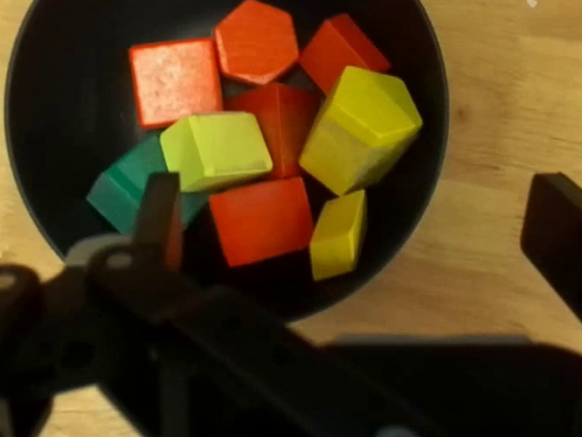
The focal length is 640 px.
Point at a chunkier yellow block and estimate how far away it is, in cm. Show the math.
Position in the image: (212, 144)
Edges: (166, 163), (262, 134)
Span in the image = √((262 - 166)² + (163 - 134)²) = 100 px
Real span ≈ 4.2 cm
Distance from the camera = focal length × real span / span in the image = 640 × 4.2 / 100 = 26.9 cm
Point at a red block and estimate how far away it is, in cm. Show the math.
Position in the image: (259, 211)
Edges: (217, 232), (309, 208)
Span in the image = √((309 - 217)² + (232 - 208)²) = 95 px
Real span ≈ 4.0 cm
Distance from the camera = focal length × real span / span in the image = 640 × 4.0 / 95 = 26.9 cm
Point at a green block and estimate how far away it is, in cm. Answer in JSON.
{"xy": [115, 194], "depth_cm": 27.0}
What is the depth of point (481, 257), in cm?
31.2
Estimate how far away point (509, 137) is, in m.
0.313
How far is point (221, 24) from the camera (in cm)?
27.8
